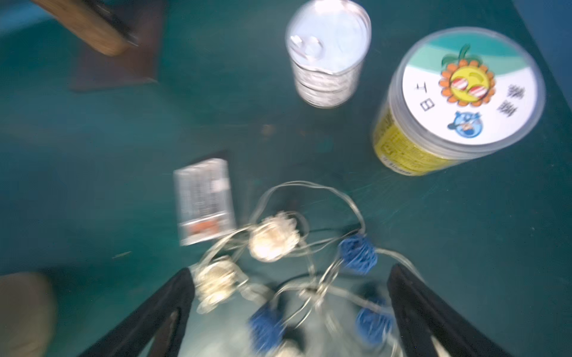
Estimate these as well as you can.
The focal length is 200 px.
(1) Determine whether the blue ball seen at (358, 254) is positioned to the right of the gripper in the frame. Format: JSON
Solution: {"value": true}
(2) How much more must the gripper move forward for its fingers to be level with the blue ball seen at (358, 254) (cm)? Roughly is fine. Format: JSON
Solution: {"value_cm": 8}
